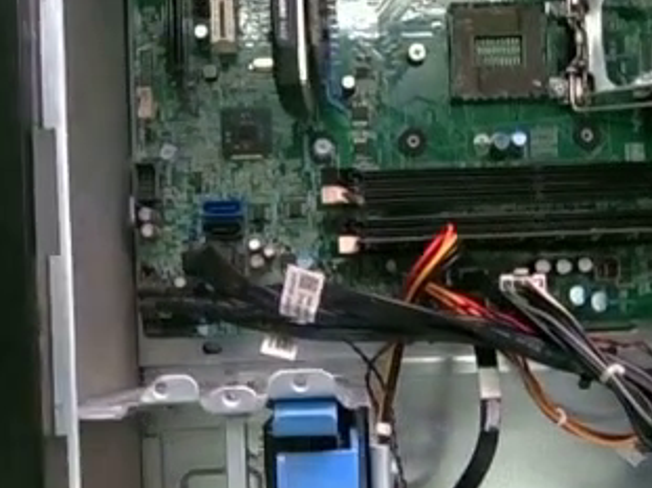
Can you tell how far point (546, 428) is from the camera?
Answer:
About 36 cm.
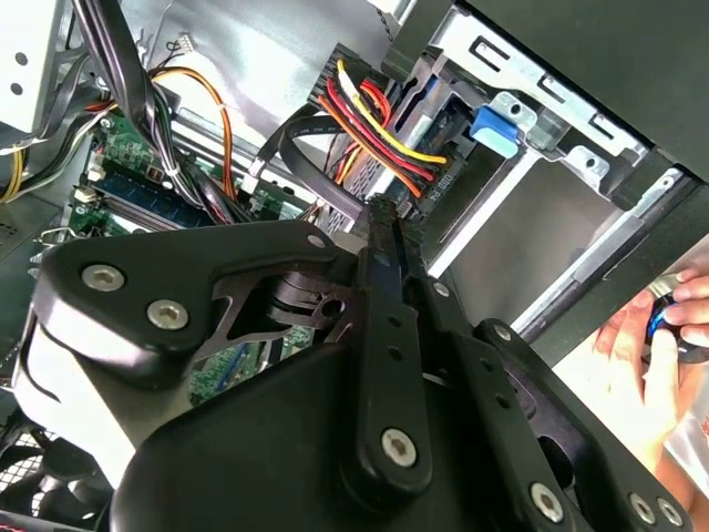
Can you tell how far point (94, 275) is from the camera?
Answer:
About 7 cm.
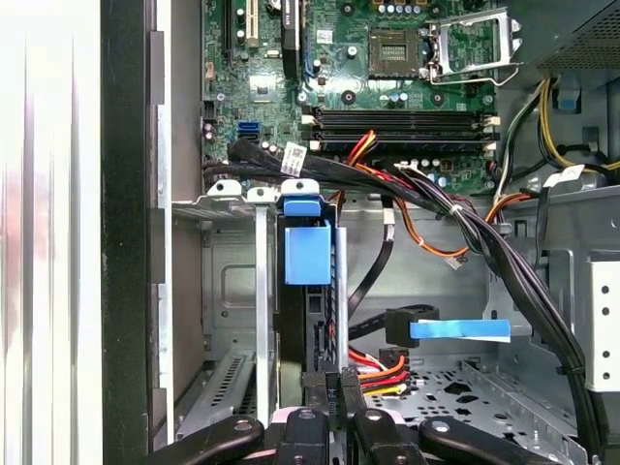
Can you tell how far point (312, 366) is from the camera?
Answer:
About 18 cm.
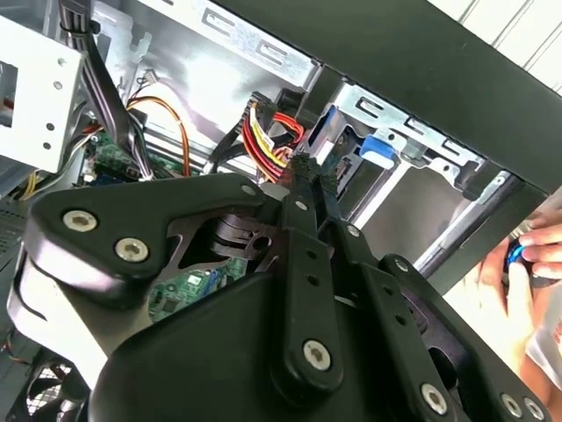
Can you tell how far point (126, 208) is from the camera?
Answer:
About 8 cm.
